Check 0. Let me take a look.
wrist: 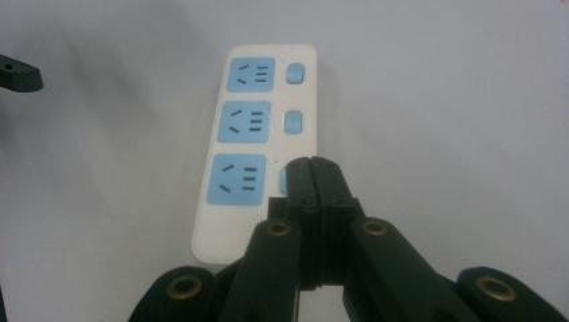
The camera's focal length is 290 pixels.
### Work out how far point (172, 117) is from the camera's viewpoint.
23.9 cm.

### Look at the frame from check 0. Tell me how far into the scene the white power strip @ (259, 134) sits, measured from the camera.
19.2 cm.

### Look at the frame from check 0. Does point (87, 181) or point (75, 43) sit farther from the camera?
Point (75, 43).

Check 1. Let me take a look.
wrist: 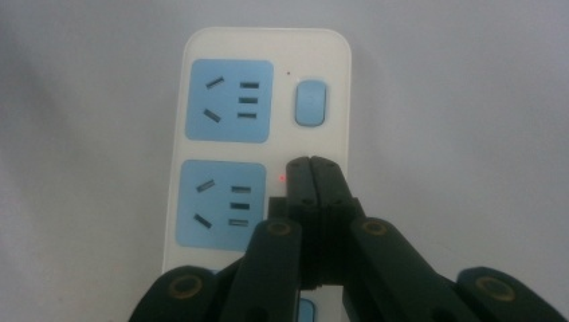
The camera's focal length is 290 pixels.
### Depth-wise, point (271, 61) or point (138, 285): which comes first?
Point (271, 61).

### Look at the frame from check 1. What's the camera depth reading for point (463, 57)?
14.0 cm.

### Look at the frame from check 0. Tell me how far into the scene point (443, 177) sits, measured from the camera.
20.1 cm.

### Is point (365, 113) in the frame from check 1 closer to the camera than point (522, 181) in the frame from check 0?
Yes.

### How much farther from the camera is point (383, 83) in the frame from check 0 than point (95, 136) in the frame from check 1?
8.8 cm.

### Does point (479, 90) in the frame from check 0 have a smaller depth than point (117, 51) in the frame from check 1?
No.

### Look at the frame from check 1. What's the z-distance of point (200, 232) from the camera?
11.3 cm.

